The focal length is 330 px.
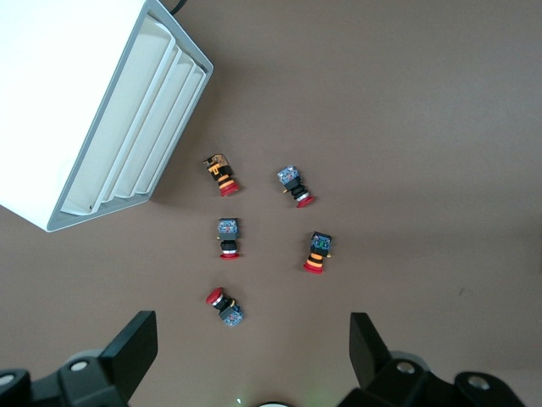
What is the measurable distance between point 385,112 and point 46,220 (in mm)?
557

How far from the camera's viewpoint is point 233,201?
25.34 inches

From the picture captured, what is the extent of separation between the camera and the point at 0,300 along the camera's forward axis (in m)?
0.70

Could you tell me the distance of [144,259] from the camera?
2.197 feet

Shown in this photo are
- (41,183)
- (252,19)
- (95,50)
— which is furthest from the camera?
(252,19)

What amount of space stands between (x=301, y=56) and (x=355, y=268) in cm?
41.7

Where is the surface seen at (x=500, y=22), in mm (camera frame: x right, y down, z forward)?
(400, -326, 576)

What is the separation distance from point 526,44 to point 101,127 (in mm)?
707

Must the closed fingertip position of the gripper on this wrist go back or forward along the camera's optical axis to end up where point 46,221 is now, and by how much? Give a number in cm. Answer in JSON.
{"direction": "forward", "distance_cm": 20.4}

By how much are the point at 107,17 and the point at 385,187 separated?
50.9 cm

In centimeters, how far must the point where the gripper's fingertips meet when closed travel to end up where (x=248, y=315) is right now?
54.1

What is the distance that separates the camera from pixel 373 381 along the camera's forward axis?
0.10m

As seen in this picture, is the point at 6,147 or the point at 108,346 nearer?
the point at 108,346

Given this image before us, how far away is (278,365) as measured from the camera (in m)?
0.69

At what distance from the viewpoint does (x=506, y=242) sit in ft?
2.08

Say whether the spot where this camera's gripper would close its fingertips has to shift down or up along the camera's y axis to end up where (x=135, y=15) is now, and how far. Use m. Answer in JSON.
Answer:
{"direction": "up", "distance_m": 0.257}

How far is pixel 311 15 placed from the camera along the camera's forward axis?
58.6 cm

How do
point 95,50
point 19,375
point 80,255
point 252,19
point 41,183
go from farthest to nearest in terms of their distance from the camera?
point 80,255
point 252,19
point 41,183
point 95,50
point 19,375

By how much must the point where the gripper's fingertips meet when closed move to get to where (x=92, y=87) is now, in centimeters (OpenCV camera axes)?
(-18.2, -18.9, 18.1)

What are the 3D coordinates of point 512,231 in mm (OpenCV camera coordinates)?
(464, 46, 631)

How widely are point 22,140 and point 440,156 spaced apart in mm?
645

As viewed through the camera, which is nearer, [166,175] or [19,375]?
[19,375]

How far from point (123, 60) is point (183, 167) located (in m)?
0.30

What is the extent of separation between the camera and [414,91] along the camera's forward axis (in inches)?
23.60

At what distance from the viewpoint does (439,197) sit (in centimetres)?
62.7

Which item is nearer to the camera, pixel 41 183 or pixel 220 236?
pixel 41 183

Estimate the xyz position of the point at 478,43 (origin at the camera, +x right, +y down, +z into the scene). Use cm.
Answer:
(36.7, -29.2, 58.2)
